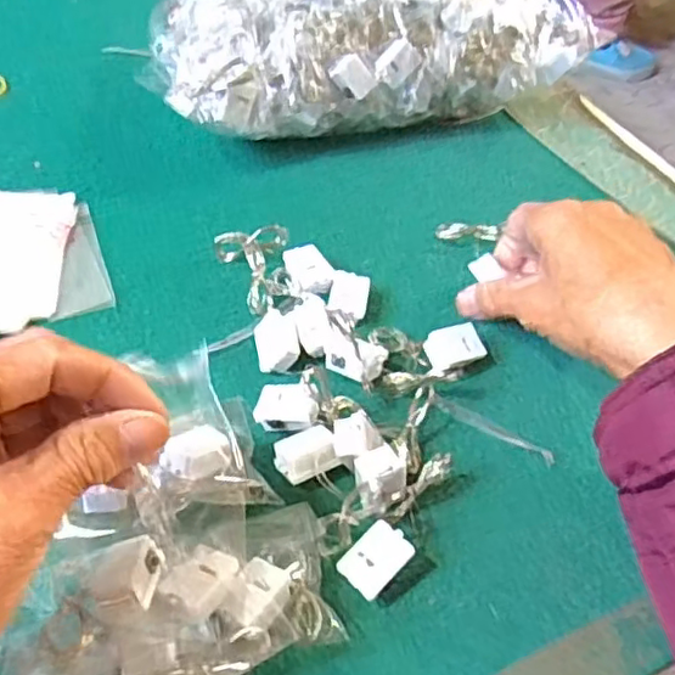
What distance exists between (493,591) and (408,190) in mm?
259

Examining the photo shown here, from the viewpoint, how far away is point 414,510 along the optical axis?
0.324 meters

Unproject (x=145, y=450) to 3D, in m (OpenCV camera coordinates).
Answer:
(-0.062, 0.036, 0.236)

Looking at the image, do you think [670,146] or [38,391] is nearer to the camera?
[38,391]

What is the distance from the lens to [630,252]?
0.321 metres

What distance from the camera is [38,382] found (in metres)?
0.213

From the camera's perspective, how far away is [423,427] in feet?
1.161

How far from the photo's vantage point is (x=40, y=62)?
0.532 meters

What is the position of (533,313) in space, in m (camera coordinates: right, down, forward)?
(0.090, -0.011, 0.343)

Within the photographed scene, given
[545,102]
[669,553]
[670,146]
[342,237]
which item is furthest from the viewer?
[670,146]

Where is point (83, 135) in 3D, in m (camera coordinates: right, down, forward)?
(-0.167, -0.133, 0.479)

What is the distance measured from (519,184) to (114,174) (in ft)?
0.851

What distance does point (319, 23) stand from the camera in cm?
45.0

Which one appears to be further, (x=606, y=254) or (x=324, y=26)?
(x=324, y=26)

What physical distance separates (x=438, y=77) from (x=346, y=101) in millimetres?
64

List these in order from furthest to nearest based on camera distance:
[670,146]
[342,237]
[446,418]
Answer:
[670,146] > [342,237] > [446,418]

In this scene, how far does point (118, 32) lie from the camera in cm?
56.6

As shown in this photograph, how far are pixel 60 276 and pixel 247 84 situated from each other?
15.9cm

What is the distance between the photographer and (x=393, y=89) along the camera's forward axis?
47.5 cm

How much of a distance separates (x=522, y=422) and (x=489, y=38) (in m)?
0.269

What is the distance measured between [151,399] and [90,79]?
1.211 ft

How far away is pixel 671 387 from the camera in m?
0.270
